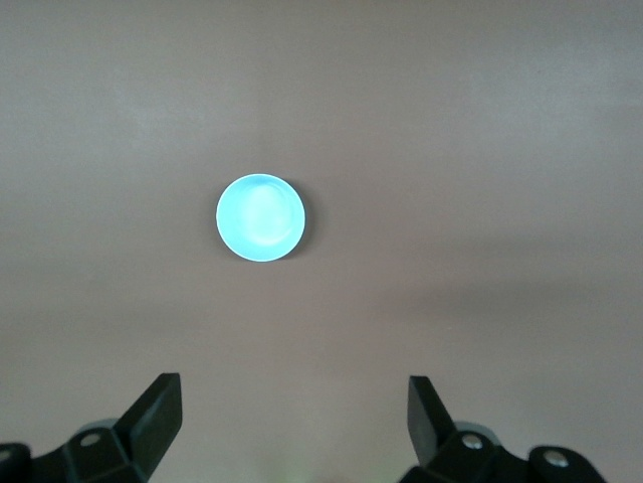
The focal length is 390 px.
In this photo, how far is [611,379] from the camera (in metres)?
0.609

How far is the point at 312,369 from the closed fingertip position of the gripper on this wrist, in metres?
0.472

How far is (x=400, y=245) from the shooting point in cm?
57.4

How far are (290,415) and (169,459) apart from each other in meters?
0.225

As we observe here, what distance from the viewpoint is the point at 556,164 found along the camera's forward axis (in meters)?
0.549

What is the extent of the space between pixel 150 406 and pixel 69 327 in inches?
23.52

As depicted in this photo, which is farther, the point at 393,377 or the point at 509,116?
the point at 393,377

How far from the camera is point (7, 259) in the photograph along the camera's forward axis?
58.6 centimetres

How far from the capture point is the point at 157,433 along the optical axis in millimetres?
128

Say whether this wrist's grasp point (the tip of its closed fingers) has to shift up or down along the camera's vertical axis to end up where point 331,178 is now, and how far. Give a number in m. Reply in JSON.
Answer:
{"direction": "up", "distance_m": 0.152}

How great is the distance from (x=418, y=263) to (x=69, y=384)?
591mm

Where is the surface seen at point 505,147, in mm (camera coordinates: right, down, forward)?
(256, -135, 545)

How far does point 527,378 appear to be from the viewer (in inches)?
24.08

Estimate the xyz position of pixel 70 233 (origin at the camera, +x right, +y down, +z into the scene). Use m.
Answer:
(-0.379, -0.014, 0.577)

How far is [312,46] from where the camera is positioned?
1.716 ft

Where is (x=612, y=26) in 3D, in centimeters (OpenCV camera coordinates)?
(38.3, -28.7, 51.3)

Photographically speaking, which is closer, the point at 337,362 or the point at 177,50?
the point at 177,50

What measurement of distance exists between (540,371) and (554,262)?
0.584ft

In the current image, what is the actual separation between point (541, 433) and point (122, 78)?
837 millimetres

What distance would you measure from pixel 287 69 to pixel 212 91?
0.108m

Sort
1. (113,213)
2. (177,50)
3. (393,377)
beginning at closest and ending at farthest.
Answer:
(177,50) → (113,213) → (393,377)

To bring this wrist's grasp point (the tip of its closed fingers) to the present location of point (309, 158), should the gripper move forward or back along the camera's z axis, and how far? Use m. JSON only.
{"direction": "forward", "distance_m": 0.388}

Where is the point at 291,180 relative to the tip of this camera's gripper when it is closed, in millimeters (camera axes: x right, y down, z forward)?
(-35, -149, 395)

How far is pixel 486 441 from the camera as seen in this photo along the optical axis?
4.09 inches

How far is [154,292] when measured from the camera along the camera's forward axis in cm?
59.4

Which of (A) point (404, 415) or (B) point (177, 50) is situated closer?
(B) point (177, 50)

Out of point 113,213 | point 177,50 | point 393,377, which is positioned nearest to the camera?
point 177,50
